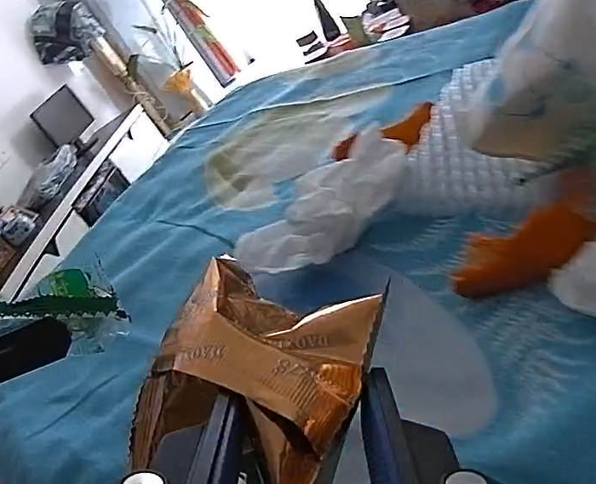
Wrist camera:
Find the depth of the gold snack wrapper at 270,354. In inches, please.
4.8 inches
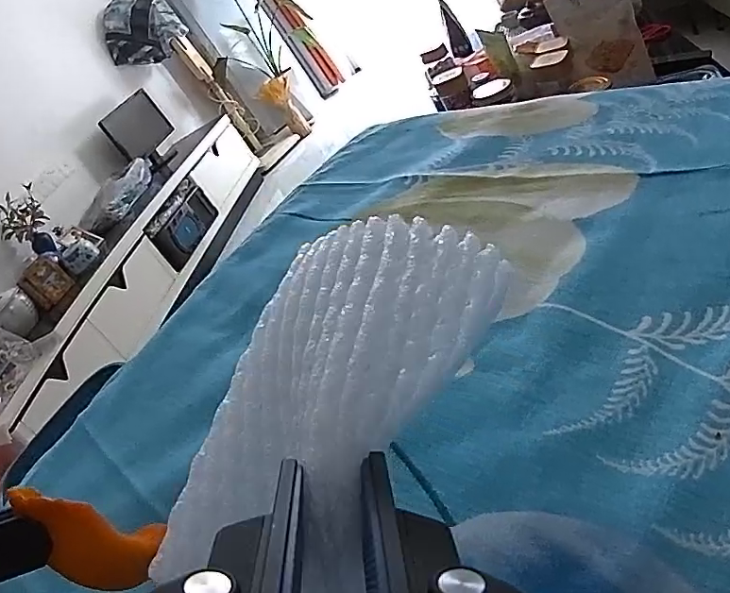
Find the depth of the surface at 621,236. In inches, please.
8.9 inches
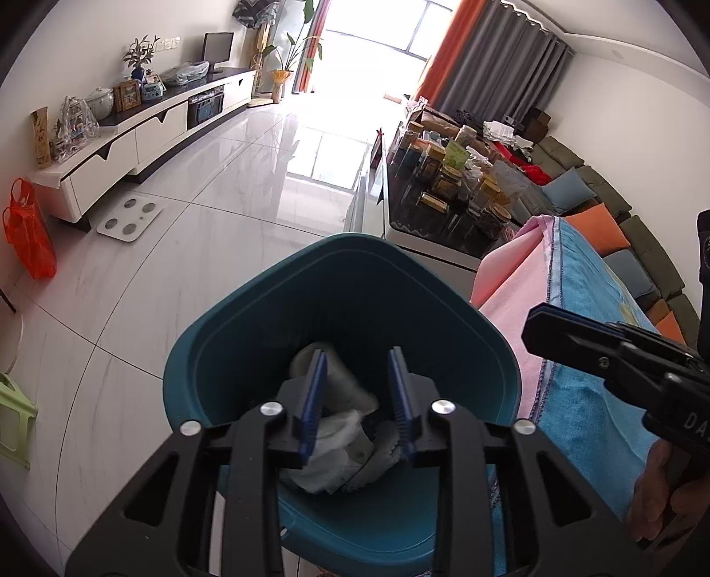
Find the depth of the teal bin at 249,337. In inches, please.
6.7 inches
